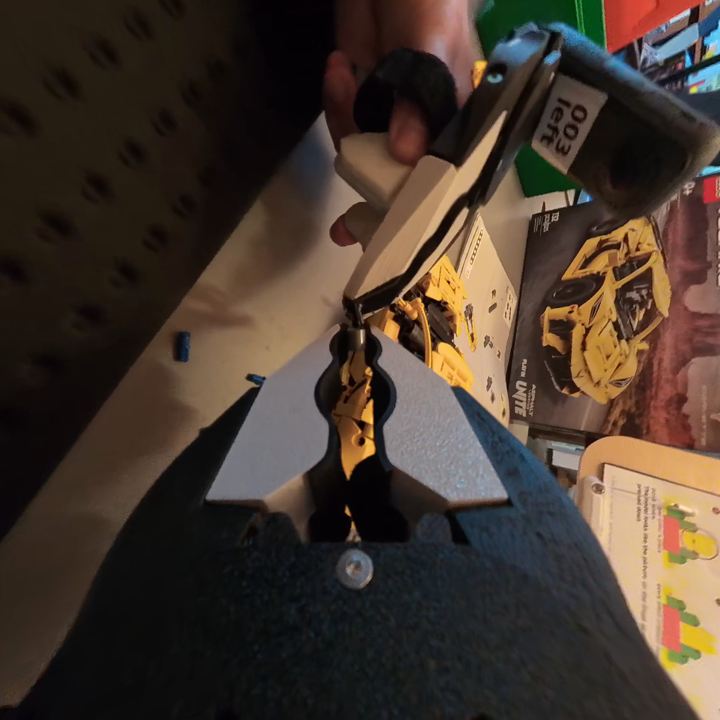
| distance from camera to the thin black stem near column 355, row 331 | 12.9 cm |
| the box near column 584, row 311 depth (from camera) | 46.5 cm |
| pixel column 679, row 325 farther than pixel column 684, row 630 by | 9.8 cm |
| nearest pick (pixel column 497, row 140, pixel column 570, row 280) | pixel column 497, row 140 |
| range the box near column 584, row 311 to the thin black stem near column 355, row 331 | 48.7 cm |
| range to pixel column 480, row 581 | 4.8 cm |
